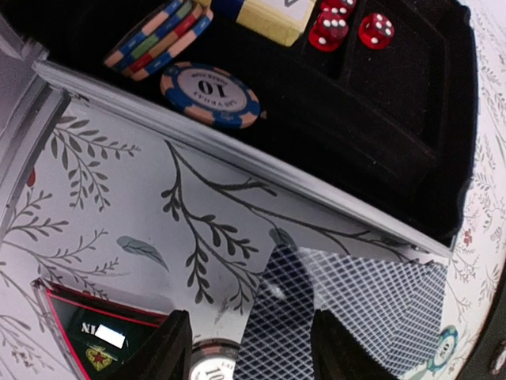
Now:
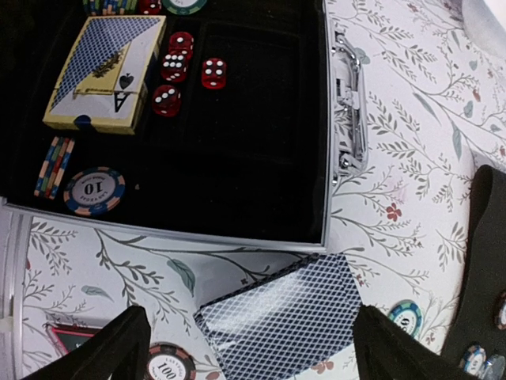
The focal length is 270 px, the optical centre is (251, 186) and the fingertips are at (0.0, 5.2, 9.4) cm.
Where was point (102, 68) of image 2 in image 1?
out of view
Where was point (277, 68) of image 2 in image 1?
[420, 59]
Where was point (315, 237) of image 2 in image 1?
[447, 241]
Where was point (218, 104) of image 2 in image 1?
[370, 64]
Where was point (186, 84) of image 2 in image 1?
[350, 25]
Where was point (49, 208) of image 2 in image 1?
[134, 90]
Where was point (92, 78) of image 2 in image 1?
out of view
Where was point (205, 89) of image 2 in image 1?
[360, 41]
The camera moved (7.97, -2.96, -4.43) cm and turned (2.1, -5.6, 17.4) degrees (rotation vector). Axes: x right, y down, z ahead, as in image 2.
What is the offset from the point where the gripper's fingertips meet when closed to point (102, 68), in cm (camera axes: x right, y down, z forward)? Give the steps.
Match in image 1: out of view, so can't triangulate
Depth by eye ≈ 14.5 cm
Right of the camera ≈ -9.6 cm
Down from the camera ≈ -7.6 cm
Offset = (right, down, depth) - fingertips = (-9.6, -7.6, 14.5) - (0.0, 5.2, 9.4) = (-9.6, -12.8, 5.1) cm
Between the fingers? no
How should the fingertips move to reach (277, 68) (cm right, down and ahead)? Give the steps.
Match in image 1: (420, 59)
Lens distortion: too large to triangulate
Depth by eye ≈ 18.3 cm
Right of the camera ≈ 2.0 cm
Down from the camera ≈ -8.6 cm
Offset = (right, down, depth) - fingertips = (2.0, -8.6, 18.3) - (0.0, 5.2, 9.4) = (2.0, -13.8, 8.9) cm
Between the fingers? no
